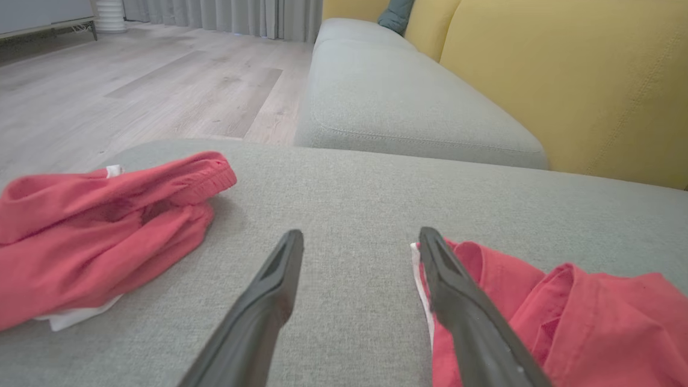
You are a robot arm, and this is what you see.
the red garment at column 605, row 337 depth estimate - 13.8 cm
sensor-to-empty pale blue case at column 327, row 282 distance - No empty pale blue case visible
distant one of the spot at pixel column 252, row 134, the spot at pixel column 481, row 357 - The spot at pixel column 252, row 134
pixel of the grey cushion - column 347, row 186
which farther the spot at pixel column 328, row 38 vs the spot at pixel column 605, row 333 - The spot at pixel column 328, row 38
